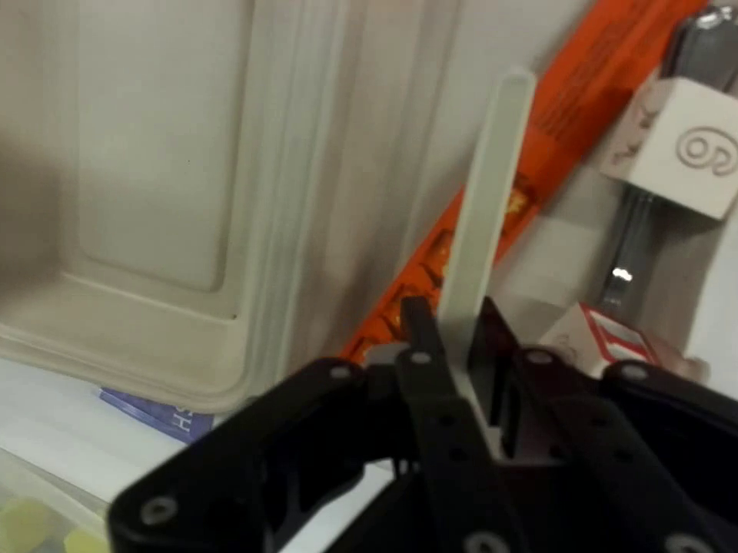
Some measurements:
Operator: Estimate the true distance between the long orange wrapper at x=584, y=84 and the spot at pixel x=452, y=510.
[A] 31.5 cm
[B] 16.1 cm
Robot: B
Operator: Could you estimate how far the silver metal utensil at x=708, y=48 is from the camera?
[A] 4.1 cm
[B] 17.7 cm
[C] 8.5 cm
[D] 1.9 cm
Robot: B
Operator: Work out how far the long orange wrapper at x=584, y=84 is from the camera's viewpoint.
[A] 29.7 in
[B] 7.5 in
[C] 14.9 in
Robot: B
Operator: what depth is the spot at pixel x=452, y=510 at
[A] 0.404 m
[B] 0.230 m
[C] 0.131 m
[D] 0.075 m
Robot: D
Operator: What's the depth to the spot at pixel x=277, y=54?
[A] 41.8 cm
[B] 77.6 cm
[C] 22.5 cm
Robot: C
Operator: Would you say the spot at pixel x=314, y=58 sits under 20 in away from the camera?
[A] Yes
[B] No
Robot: A
